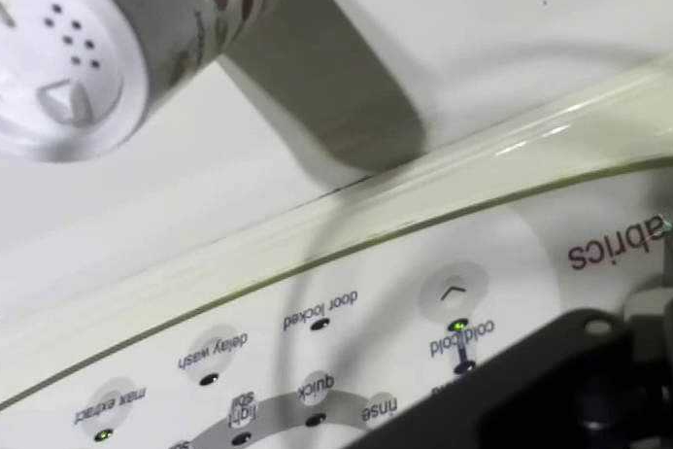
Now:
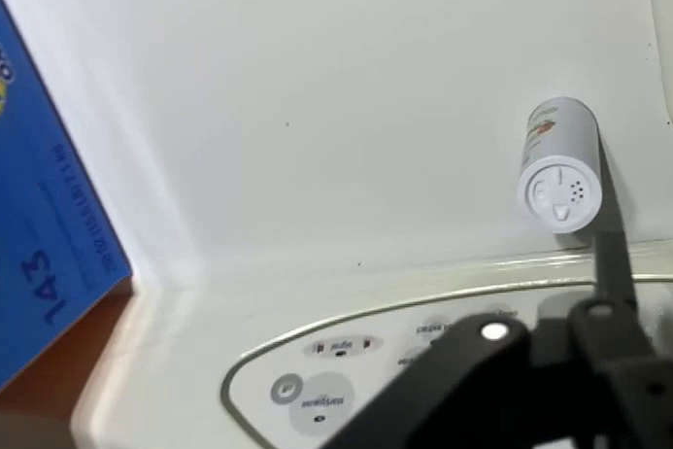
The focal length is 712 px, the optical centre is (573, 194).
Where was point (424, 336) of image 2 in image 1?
[87, 428]
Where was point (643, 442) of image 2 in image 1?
on the gripper
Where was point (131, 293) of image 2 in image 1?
out of view
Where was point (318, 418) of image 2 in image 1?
out of view
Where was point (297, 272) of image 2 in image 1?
out of view
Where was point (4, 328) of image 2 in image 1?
out of view
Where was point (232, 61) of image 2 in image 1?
out of view
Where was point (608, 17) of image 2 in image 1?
out of view
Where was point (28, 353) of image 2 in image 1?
out of view
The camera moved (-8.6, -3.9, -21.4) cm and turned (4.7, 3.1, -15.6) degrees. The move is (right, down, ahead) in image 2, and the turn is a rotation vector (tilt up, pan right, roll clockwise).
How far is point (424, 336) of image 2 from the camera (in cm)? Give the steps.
In image 1: (87, 428)
Lens distortion: small
Corrected for the turn = (87, 428) rotated by (-4.7, -3.1, 15.6) degrees = (-41, 349)
Parallax in x = -41 - 424 = -465 px
Pixels from centre = -41 - 573 = -614 px
Depth = (focal length * move right - pixels from centre * move ahead) / parallax = (712 * (-8.6) - (-614) * (-21.4)) / (-465) = (-6123.2 - 13139.6) / (-465) = -19262.8 / (-465) = 41.4 cm
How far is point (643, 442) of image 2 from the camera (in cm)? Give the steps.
In image 1: it moves with the camera, so can't triangulate
Estimated depth: about 8.7 cm
